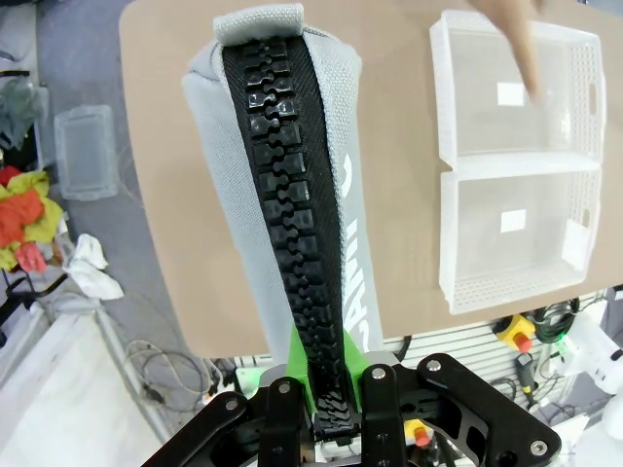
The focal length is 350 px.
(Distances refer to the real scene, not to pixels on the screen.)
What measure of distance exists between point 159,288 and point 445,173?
1.43 m

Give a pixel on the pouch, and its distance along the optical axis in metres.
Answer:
[282, 186], 0.093 metres

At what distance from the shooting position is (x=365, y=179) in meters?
0.49

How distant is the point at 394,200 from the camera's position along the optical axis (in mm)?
506

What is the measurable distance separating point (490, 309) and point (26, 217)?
165.1cm

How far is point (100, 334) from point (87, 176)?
81.3cm

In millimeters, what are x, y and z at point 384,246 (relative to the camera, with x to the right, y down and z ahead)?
(108, 12, 532)

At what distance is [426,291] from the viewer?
0.57m

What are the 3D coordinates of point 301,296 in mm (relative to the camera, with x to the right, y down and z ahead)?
(-4, 17, 106)

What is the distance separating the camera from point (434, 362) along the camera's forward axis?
4.21 inches

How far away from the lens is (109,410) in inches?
55.30

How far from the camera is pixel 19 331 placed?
1.28 meters

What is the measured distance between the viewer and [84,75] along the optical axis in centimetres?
111.9

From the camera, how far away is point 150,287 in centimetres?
152.9

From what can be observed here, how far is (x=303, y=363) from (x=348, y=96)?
9.0cm

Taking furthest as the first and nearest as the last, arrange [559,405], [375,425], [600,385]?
1. [559,405]
2. [600,385]
3. [375,425]

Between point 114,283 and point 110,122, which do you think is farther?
point 114,283

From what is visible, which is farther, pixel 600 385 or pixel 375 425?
pixel 600 385
